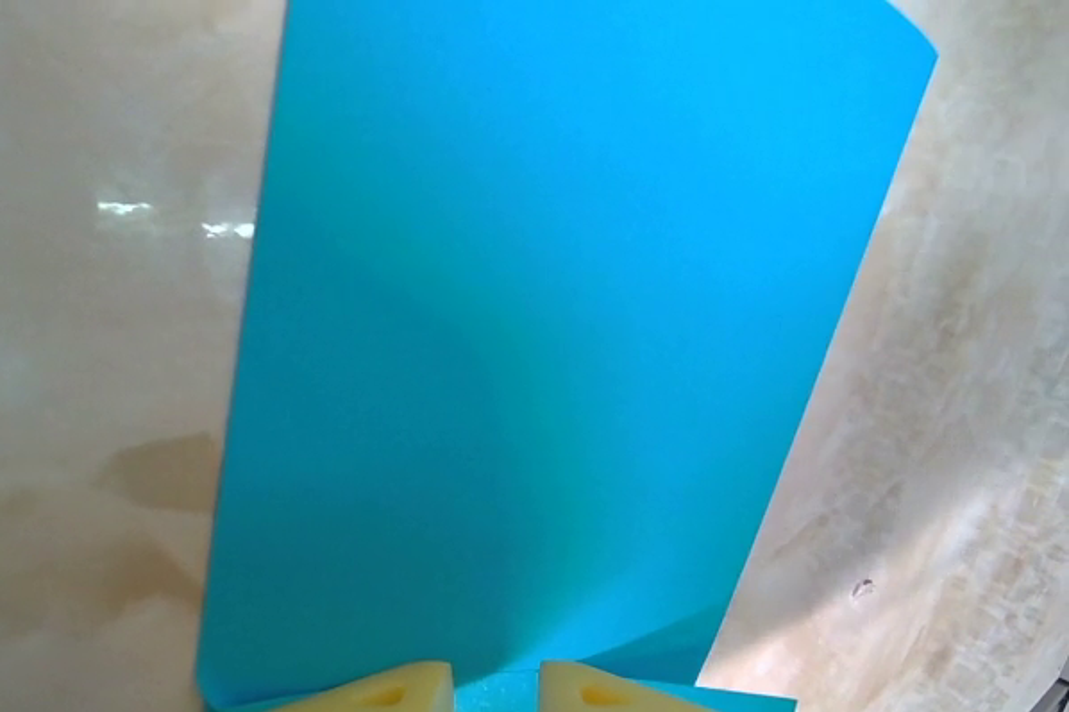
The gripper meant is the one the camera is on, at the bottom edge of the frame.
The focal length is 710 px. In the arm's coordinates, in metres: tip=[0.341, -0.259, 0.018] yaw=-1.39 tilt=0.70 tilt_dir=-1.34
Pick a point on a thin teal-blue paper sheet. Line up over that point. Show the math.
Thin teal-blue paper sheet: pixel (562, 233)
Going straight down, the gripper lands at: (478, 680)
Offset right in the picture ≈ 0.014 m
Offset up in the picture ≈ 0.057 m
Picture right, in the arm's axes = (cos(yaw), sin(yaw)) = (cos(-1.39), sin(-1.39)) = (0.180, -0.984)
Picture up, in the arm's axes = (-sin(yaw), cos(yaw)) = (0.984, 0.180)
Move = offset right · picture right + offset up · picture up = 0.014 · (0.180, -0.984) + 0.057 · (0.984, 0.180) = (0.059, -0.004) m
Goal = tip + move = (0.341, -0.259) + (0.059, -0.004) = (0.400, -0.263) m
Distance to move = √(0.059² + (-0.004)²) = 0.059 m
Lined up to begin with (within 0.02 m)? 0.059 ≥ 0.02, so no
